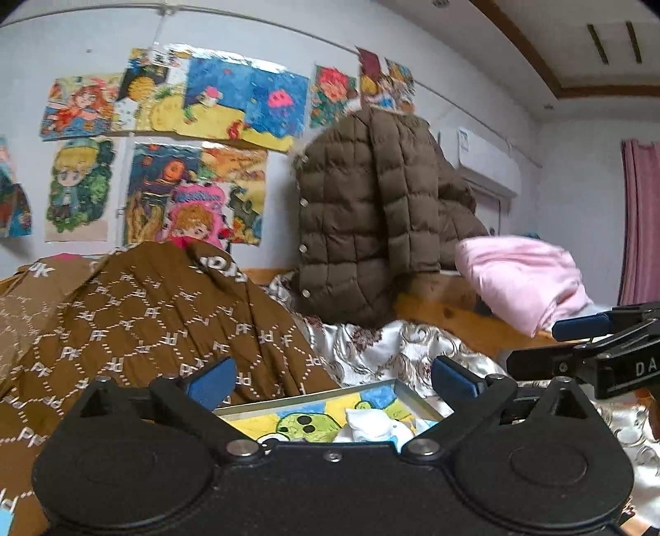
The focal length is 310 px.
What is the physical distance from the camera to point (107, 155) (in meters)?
0.773

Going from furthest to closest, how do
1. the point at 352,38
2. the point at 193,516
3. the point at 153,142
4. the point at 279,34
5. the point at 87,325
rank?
the point at 352,38
the point at 279,34
the point at 153,142
the point at 87,325
the point at 193,516

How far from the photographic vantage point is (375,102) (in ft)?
4.254

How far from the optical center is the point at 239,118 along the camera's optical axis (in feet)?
3.278

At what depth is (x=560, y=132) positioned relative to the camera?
7.079ft

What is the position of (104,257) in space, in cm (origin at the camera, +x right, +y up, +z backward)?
(-63.2, 7.8, -67.2)

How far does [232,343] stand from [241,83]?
3.236 ft

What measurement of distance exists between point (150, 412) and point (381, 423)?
1.185 feet

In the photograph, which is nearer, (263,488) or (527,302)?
(263,488)

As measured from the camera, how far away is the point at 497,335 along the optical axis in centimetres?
57.9

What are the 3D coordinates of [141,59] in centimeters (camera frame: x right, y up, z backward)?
(-71.1, 83.6, -73.2)

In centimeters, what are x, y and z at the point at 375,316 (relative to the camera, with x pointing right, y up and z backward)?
(11.0, -8.1, -83.9)

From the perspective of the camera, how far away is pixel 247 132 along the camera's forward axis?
1.026m

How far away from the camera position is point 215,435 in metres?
0.063

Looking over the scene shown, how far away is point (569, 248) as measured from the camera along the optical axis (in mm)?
2235

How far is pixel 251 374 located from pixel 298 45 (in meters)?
1.312

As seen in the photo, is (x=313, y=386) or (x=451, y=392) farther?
(x=313, y=386)

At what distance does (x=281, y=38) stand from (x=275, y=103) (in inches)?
13.44

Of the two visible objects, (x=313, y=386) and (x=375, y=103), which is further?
(x=375, y=103)

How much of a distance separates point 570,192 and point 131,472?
10.662 ft

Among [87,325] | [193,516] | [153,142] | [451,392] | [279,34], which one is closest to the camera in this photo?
[193,516]

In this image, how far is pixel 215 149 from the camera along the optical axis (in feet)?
3.214

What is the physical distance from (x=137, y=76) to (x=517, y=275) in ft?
4.374
